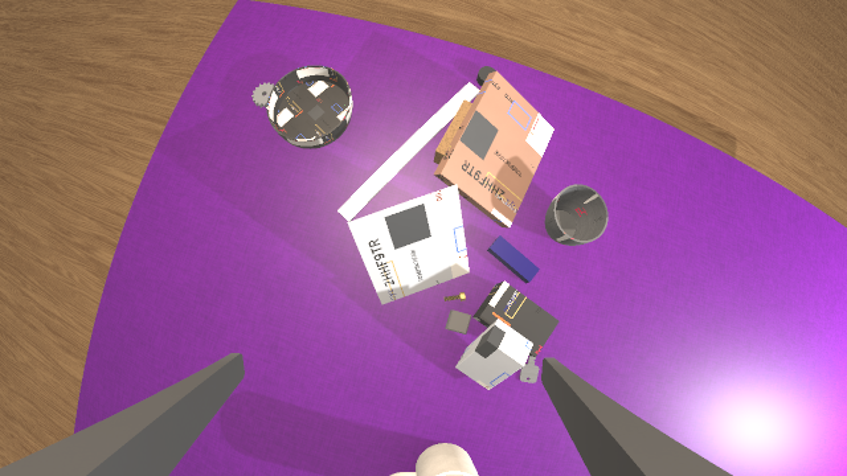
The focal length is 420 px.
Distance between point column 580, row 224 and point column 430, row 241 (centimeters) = 21 cm
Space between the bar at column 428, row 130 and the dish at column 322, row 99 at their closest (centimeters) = 7 cm
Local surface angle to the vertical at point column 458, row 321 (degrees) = 89 deg
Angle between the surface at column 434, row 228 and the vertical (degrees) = 34 deg
